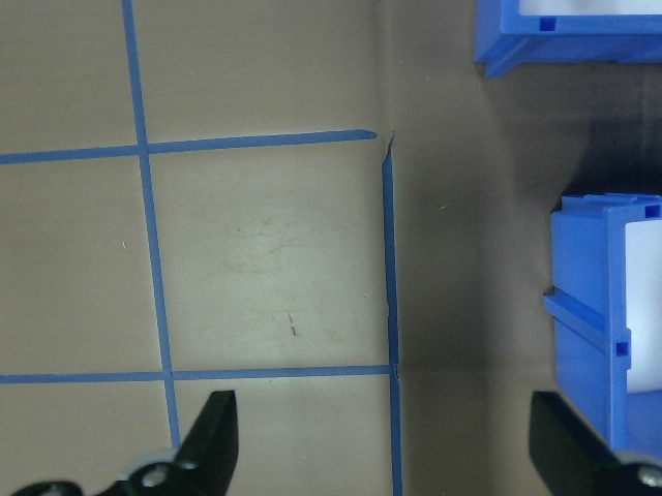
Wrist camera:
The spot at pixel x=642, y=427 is 4 cm above the tabletop.
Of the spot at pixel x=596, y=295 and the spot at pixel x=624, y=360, the spot at pixel x=596, y=295 is lower.
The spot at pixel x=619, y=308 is 13 cm above the tabletop.
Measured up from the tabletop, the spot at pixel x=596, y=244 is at 9 cm.
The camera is 47 cm above the tabletop.
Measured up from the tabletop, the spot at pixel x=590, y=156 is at 0 cm.
